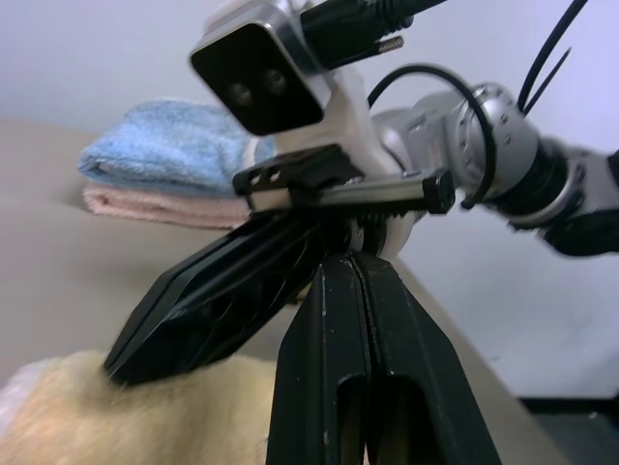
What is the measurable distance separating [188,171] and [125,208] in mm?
72

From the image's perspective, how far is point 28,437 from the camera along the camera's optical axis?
0.297 feet

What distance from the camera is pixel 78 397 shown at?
97 millimetres

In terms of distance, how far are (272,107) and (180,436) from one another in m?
0.107

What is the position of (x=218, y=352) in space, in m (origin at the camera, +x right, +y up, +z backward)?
(-0.024, -0.031, -0.099)

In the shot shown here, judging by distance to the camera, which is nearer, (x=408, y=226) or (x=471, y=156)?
(x=408, y=226)

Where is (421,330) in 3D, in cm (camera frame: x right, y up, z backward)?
(1.9, -1.7, -6.6)

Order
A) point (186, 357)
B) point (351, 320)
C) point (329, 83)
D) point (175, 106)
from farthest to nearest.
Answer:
point (175, 106), point (329, 83), point (186, 357), point (351, 320)

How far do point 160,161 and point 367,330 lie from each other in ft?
0.884

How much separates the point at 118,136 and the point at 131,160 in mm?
32

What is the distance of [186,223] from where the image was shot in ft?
1.083

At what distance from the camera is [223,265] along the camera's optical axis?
106mm

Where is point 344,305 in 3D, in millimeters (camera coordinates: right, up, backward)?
(6, -13, -69)

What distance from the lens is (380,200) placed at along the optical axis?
0.395ft

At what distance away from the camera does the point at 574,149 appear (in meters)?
0.247

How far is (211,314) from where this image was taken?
0.312 ft

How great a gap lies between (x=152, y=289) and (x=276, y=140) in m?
0.078

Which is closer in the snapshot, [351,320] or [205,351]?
[351,320]

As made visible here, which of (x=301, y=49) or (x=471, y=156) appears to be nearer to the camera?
(x=301, y=49)

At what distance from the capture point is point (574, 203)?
0.240m

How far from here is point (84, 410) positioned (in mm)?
96

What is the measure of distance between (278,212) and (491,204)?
182 mm

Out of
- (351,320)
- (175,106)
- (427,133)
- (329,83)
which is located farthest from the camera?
(175,106)
